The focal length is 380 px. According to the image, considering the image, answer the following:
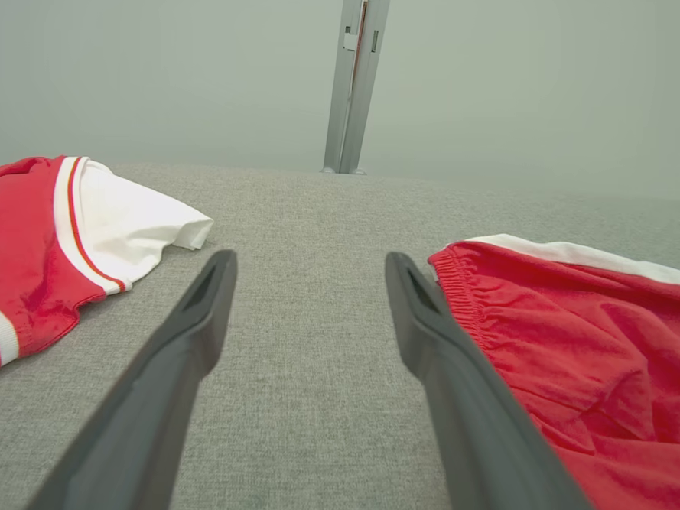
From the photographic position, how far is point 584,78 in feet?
2.488

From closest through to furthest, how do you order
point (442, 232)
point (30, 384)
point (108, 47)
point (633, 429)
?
point (30, 384) < point (633, 429) < point (442, 232) < point (108, 47)

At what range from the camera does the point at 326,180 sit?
1.376 feet

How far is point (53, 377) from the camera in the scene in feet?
0.588

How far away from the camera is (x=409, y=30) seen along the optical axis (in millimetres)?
649

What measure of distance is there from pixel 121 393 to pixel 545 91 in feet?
2.939

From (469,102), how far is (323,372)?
69.7 cm

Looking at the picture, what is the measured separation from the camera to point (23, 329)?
0.585 feet

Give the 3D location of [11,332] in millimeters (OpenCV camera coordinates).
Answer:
(-170, 41, 174)

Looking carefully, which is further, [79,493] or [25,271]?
[25,271]

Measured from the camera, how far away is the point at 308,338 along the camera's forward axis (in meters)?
0.226

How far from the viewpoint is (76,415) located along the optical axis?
167mm

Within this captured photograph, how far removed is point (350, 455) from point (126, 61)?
2.284 feet

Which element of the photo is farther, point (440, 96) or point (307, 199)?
point (440, 96)

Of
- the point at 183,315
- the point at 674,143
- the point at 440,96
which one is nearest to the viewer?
the point at 183,315

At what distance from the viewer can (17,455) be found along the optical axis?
0.150 meters

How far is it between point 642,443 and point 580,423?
27 millimetres

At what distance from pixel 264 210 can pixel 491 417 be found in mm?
296

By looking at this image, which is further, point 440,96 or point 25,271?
point 440,96

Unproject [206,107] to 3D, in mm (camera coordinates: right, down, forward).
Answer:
(-247, -274, 657)

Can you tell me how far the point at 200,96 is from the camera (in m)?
0.644

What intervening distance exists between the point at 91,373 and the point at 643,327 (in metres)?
0.308

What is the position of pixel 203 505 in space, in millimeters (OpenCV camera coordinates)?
(-58, 106, 153)
